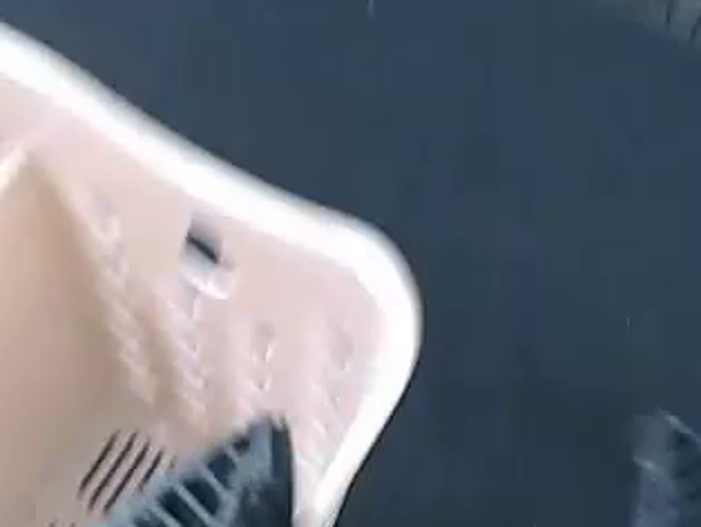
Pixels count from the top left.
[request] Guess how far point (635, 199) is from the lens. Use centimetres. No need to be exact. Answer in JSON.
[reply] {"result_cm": 33}
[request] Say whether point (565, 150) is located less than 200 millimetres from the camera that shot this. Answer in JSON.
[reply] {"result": false}
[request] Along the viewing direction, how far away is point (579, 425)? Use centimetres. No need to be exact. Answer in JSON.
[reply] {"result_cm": 30}
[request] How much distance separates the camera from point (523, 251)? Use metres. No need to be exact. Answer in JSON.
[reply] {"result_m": 0.32}
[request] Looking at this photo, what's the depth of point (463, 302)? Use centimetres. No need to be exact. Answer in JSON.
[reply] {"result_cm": 31}
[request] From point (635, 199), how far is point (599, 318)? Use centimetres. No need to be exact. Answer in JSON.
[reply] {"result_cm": 5}
